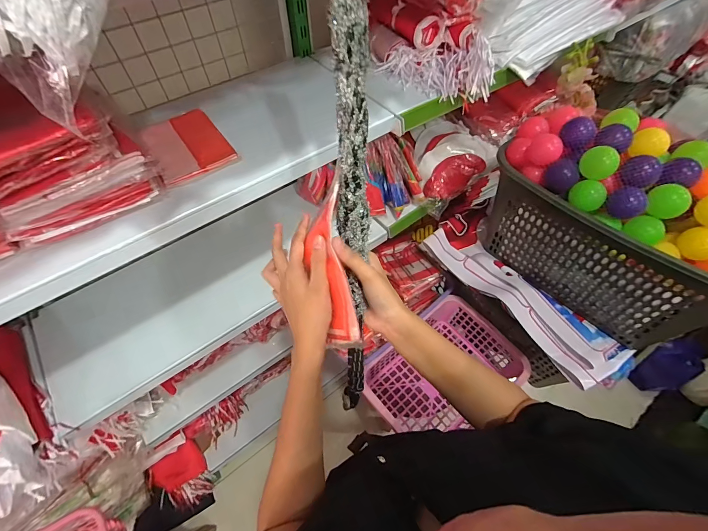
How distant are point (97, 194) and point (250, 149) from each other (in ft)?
0.835

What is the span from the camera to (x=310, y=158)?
0.601 meters

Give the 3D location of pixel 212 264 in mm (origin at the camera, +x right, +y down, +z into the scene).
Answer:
(-388, -3, 900)

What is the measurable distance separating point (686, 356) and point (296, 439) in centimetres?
160.2

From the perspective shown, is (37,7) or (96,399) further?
(96,399)

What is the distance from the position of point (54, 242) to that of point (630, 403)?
1.868m

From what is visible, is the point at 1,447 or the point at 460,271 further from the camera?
the point at 460,271

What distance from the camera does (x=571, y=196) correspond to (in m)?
0.648

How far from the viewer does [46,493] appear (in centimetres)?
64.1

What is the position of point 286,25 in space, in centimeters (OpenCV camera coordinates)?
(-15.7, -56.0, 76.7)

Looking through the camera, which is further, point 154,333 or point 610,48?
point 610,48

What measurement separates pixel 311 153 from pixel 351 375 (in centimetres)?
40.1

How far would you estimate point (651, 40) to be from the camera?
1145mm

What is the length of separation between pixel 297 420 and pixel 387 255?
73.6 cm

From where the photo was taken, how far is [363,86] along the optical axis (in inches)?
14.33

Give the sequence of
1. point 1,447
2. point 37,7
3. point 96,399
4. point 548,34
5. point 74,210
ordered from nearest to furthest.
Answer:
point 37,7 → point 74,210 → point 1,447 → point 96,399 → point 548,34

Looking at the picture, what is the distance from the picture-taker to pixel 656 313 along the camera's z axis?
0.631 m

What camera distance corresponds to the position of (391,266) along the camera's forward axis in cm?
102.3

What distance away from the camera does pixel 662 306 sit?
61.2cm

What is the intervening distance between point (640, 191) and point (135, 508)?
65.13 inches

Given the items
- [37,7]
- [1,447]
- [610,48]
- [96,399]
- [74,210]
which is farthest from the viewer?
[610,48]

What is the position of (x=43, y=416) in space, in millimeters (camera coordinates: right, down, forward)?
(-643, 313, 682)

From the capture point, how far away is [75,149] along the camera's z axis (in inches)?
16.12
